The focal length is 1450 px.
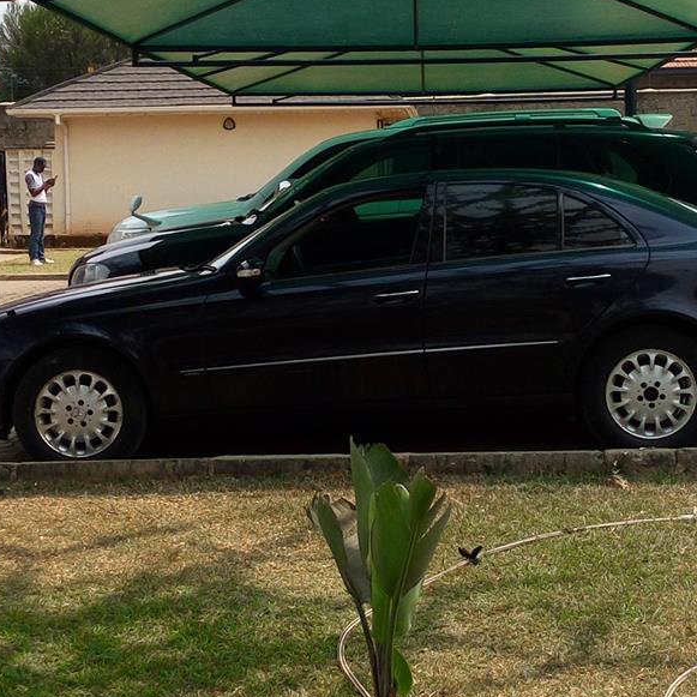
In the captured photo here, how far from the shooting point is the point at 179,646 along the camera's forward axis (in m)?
5.07

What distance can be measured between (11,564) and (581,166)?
6.10 m

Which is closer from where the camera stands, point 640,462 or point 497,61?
point 640,462

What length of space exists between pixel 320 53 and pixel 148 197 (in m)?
14.9

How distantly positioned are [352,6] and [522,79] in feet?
20.4

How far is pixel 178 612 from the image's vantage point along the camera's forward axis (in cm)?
546

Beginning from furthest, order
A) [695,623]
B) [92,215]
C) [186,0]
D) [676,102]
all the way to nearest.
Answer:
[676,102], [92,215], [186,0], [695,623]

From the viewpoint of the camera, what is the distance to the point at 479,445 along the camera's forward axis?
8.59 m

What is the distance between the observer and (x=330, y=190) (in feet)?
26.8

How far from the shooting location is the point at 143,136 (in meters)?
29.8

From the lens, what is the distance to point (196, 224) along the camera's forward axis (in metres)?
13.6

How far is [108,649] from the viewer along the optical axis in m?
5.04

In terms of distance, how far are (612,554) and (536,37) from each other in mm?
8973

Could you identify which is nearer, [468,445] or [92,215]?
[468,445]

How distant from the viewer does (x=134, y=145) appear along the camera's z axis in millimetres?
29834

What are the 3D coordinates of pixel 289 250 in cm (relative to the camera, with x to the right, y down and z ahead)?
(-33, -55, 812)

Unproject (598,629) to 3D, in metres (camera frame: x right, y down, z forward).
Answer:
(0.88, 0.99, 5.14)

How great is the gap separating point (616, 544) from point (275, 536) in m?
1.50

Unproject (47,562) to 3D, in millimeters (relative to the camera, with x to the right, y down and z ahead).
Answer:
(-1287, 912, 6219)

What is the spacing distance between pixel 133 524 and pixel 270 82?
13057mm

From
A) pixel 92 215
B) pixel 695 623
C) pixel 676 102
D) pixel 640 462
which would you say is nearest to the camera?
pixel 695 623

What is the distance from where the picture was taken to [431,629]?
5.19 meters

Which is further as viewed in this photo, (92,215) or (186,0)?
(92,215)
